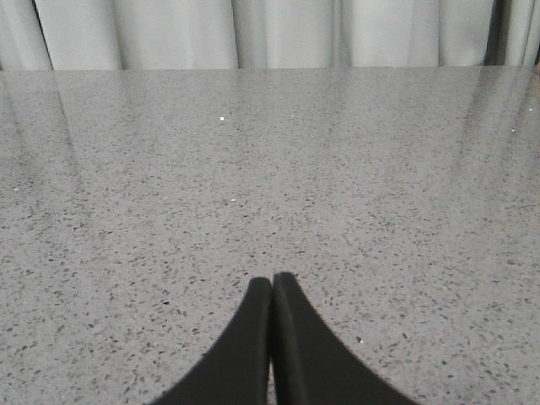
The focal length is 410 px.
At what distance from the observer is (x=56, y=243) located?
0.246 m

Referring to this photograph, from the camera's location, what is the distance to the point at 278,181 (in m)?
0.310

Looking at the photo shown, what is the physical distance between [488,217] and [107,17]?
53.6 cm

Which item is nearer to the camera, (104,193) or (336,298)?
(336,298)

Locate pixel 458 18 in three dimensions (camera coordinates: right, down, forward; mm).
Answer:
(257, -243, 578)

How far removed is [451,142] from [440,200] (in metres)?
0.109

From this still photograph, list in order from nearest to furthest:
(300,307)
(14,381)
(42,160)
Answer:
(300,307), (14,381), (42,160)

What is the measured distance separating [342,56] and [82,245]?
1.565 ft

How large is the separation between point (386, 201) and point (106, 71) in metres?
0.473

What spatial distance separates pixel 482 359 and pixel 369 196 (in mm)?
136

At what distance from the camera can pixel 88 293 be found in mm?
210

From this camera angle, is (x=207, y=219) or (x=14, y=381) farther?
(x=207, y=219)

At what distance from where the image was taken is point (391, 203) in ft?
0.922

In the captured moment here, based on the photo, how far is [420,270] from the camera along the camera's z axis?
223 mm

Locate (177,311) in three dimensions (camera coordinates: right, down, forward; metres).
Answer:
(-0.046, 0.057, 0.199)

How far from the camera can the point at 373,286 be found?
8.36 inches

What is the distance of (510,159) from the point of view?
337mm

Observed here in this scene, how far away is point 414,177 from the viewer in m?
0.313

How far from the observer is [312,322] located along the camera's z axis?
0.285ft

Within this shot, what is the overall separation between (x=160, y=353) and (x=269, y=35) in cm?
50.2

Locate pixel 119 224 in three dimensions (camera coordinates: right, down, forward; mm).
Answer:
(-97, 20, 261)

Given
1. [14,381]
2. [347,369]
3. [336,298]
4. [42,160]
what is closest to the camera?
[347,369]

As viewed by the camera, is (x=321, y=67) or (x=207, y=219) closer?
(x=207, y=219)
